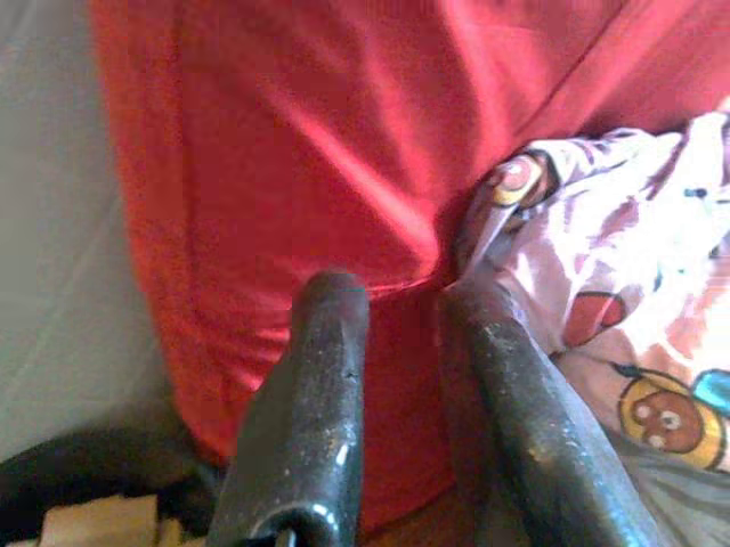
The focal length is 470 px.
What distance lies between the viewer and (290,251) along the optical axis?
28.9 cm

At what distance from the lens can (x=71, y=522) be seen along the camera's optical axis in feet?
1.541

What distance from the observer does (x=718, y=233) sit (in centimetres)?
44.3

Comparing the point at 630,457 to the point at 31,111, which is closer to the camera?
the point at 31,111

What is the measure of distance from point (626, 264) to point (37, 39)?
0.462 metres

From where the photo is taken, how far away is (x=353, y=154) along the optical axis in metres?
0.244

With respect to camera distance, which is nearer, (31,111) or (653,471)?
(31,111)

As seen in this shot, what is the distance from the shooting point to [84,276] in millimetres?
388

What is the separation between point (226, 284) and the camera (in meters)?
0.298

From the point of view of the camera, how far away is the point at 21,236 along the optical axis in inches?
13.36

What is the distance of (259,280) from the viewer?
302 mm

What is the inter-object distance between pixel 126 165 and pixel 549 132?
35.9 centimetres

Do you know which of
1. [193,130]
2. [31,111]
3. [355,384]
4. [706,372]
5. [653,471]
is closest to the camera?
[355,384]

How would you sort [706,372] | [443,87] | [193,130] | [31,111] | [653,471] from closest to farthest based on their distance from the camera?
[193,130], [443,87], [31,111], [706,372], [653,471]

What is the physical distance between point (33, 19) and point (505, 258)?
1.239 ft

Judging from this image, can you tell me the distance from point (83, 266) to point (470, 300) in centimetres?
39.3

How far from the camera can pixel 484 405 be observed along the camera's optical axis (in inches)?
2.53

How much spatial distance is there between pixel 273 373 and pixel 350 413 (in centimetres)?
1.5

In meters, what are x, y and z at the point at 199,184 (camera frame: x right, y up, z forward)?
(-0.084, 0.046, 0.234)

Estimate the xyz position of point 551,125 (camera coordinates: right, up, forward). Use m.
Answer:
(0.169, 0.134, 0.411)

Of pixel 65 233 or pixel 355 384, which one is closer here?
pixel 355 384

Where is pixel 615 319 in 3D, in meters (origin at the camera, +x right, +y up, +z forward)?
(0.222, -0.040, 0.403)

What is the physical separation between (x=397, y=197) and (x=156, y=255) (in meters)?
0.156
